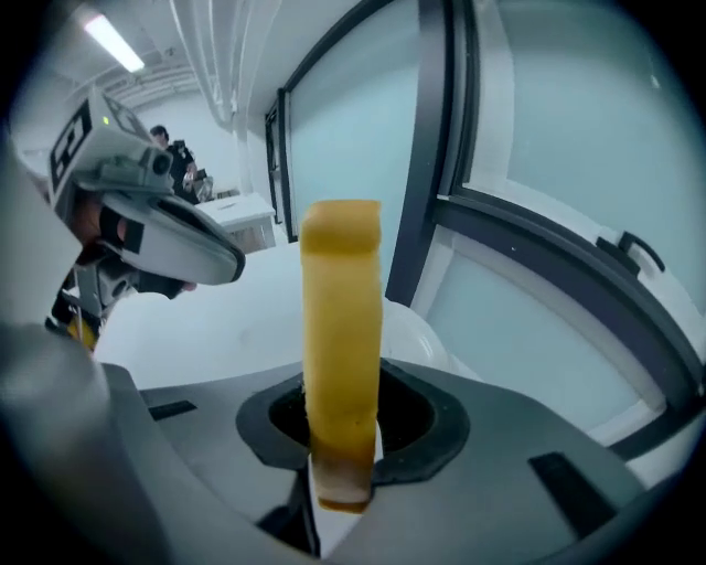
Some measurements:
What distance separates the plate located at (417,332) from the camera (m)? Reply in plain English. 0.225 metres from the camera.
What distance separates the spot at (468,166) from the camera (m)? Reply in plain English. 0.310 metres from the camera.
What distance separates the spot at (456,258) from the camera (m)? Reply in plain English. 0.441 metres from the camera.
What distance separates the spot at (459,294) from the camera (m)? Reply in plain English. 0.462 metres from the camera.
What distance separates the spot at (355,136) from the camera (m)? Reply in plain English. 0.595 metres from the camera.
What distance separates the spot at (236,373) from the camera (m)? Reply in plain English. 0.164 metres from the camera.
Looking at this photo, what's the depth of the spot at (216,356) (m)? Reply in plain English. I'd estimate 0.175 metres.
